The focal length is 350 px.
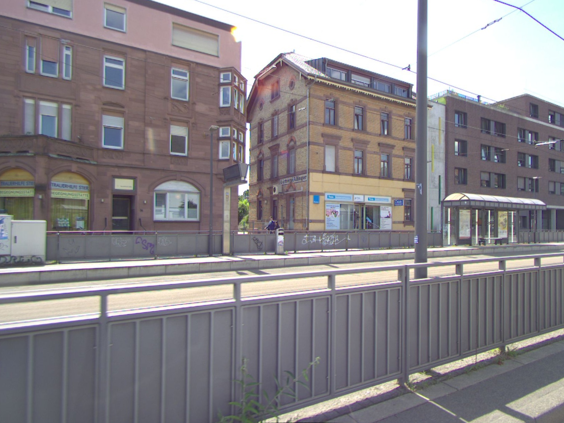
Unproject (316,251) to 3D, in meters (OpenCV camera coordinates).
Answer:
(1.32, 1.44, 13.11)

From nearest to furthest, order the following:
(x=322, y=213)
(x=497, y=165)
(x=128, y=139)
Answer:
(x=128, y=139)
(x=322, y=213)
(x=497, y=165)

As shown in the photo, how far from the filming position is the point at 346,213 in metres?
29.1

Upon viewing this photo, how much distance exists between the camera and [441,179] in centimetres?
3499

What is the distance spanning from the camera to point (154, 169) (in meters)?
21.8

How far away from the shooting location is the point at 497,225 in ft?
73.9

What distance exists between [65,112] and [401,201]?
83.2ft

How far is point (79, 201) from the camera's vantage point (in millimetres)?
20332

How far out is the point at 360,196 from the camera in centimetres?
2953

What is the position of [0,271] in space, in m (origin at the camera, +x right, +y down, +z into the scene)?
(-6.74, 1.39, 8.74)

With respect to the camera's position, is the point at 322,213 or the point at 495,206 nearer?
the point at 495,206

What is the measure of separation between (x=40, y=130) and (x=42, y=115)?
104 inches

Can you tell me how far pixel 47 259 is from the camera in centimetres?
923

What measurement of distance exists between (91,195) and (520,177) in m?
46.1

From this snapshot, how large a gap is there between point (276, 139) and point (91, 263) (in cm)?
2373

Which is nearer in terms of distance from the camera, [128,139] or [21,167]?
[21,167]

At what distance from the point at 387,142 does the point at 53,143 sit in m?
24.7

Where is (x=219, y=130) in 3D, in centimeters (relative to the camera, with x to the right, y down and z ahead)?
(-421, -526, 2373)

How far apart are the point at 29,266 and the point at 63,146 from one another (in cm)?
1287

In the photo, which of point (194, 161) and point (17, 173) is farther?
point (194, 161)

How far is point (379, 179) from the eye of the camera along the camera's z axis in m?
30.6

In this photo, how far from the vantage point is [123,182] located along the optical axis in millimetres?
21079

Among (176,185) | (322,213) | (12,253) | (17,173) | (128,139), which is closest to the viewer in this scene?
(12,253)
